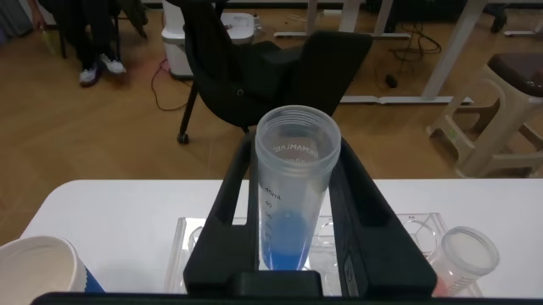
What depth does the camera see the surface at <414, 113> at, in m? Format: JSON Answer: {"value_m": 1.609}
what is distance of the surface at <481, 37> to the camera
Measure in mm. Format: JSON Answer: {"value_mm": 2340}
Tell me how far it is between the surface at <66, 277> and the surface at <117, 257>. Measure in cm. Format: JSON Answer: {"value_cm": 9.3}
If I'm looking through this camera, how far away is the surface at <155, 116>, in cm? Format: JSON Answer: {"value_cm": 155.0}
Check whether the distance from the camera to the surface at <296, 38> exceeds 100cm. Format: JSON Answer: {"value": true}
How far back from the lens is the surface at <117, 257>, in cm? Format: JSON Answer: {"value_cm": 28.3}
